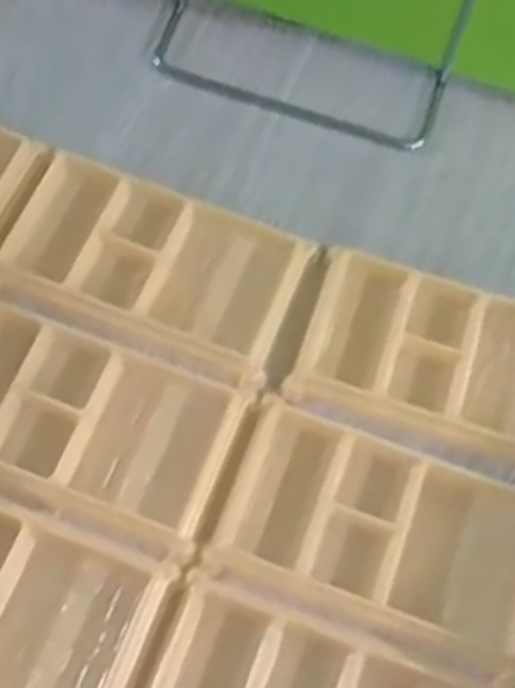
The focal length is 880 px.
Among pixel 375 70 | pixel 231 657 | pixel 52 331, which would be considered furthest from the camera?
pixel 375 70

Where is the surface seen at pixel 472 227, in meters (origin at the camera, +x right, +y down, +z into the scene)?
(0.106, -0.057, 0.440)

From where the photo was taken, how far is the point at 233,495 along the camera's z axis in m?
0.375

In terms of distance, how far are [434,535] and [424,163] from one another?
0.635 ft

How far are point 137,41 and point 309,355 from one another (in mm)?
201

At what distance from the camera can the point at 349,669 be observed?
0.346 m

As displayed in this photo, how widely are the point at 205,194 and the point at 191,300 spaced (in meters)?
0.061

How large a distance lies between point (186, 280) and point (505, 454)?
16.5cm

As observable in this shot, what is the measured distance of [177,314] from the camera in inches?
16.14

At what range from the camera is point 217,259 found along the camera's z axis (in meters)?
0.424

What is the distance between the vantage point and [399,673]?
34.6cm

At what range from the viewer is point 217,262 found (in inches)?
16.65

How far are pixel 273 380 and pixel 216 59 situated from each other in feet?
0.605

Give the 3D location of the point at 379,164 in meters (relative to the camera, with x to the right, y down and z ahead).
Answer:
(0.062, -0.091, 0.454)

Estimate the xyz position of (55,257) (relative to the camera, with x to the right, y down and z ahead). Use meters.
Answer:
(-0.097, -0.041, 0.427)

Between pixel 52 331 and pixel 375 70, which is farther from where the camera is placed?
pixel 375 70

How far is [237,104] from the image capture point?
46.4 centimetres

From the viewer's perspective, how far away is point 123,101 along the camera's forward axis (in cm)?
46.1

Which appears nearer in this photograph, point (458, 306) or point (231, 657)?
point (231, 657)

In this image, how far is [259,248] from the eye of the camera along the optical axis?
1.401ft

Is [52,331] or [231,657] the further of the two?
[52,331]

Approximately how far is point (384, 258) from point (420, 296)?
0.026 metres

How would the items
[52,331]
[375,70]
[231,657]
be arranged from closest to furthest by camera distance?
[231,657]
[52,331]
[375,70]
